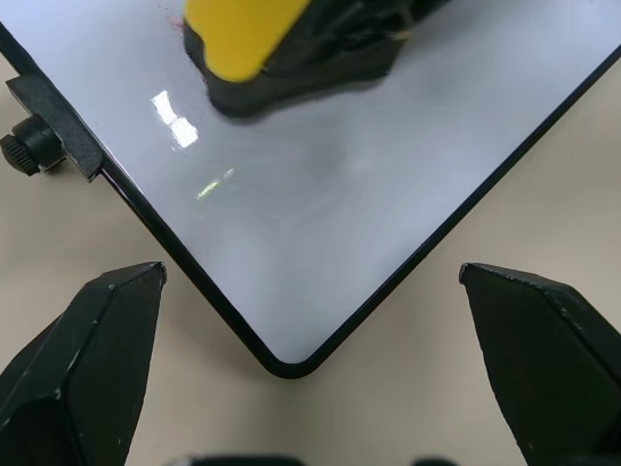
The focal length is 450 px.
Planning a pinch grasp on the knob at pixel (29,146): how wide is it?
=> Roughly 0.014 metres
